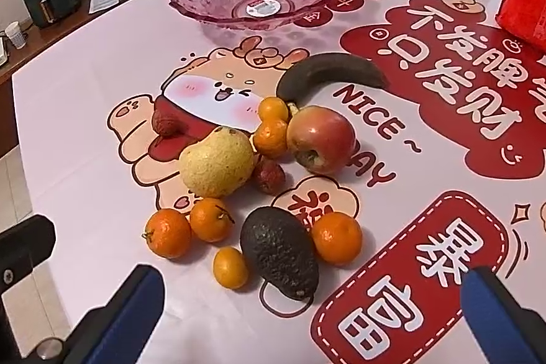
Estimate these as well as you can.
<question>If you extend the line from the yellow pear located at (217, 163) through the blackened banana located at (332, 73) beyond the blackened banana located at (332, 73), does it keep heading right or left horizontally? Return JSON.</question>
<answer>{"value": "right"}</answer>
<question>To keep a tool well away from the yellow pear located at (217, 163), on which side of the blackened banana located at (332, 73) should it wait, right or left in the image? Return JSON.</question>
<answer>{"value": "right"}</answer>
<question>Which of the dark avocado located at (279, 250) or the blackened banana located at (332, 73) sits with a smaller gap to the image's upper border? Return JSON.</question>
<answer>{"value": "the blackened banana"}</answer>
<question>If this photo were flipped upside down, would the dark avocado located at (279, 250) appear above the yellow pear located at (217, 163)? Return JSON.</question>
<answer>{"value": "yes"}</answer>
<question>After rotating the image 180 degrees, would the red apple located at (321, 138) be shown higher than the blackened banana located at (332, 73)? Return JSON.</question>
<answer>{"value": "yes"}</answer>
